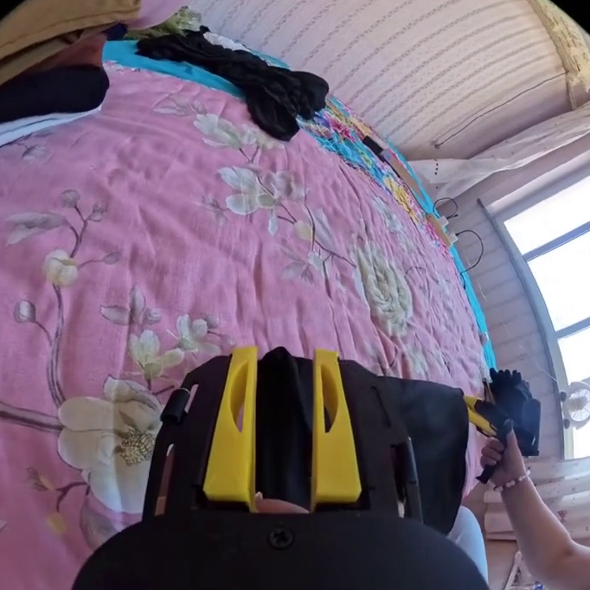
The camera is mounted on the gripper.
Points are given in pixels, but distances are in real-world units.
The Euclidean distance from the point at (89, 469) to the point at (137, 355) measures 80 mm.
From the point at (142, 475) to the point at (125, 176) it is 260 mm.
The distance between the lens and the point at (498, 302) is 1458 mm.
The point at (125, 176) is at a depth of 197 mm.
The depth of the point at (142, 475) is 103 mm.
The image puts the point at (137, 355) at a depth of 137 mm.
From where the picture was taken, the point at (146, 268) is about 171 mm away.
